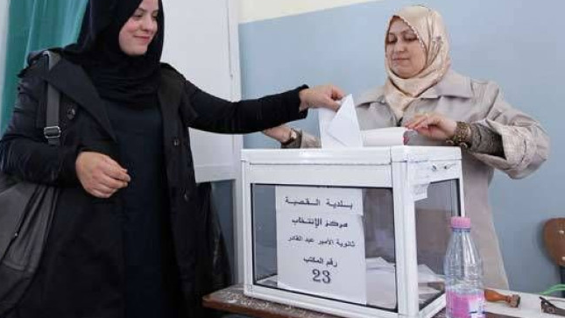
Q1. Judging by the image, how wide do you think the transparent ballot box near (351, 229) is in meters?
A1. Roughly 0.41m.

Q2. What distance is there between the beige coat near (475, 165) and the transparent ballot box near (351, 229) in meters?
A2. Estimated: 0.61m.

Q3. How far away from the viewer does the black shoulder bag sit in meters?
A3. 1.59m, roughly.

